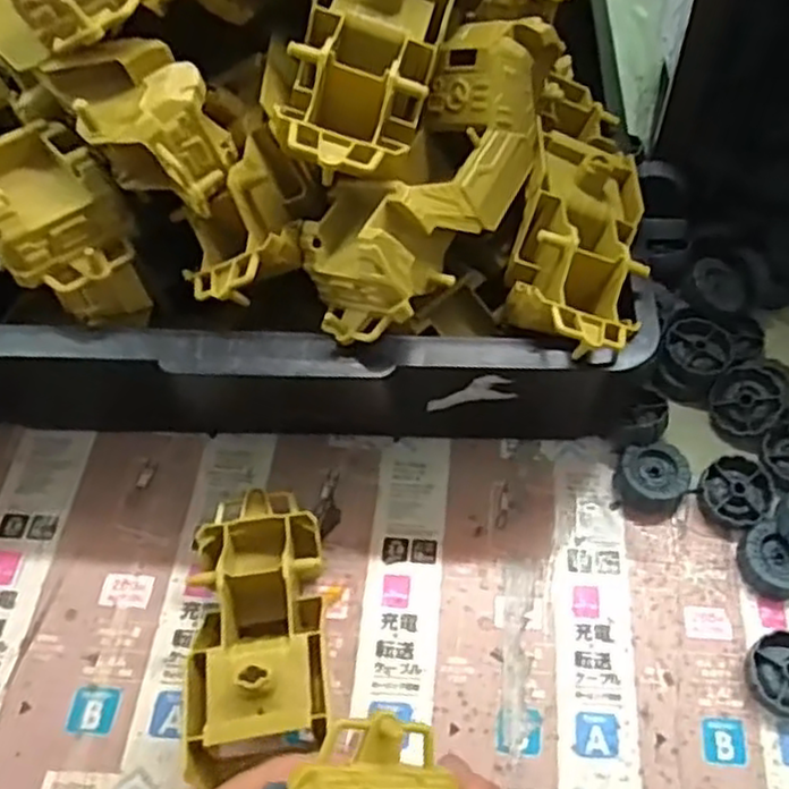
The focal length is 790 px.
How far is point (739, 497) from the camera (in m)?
0.43
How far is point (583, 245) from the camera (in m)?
0.35
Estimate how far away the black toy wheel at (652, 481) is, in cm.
43.3
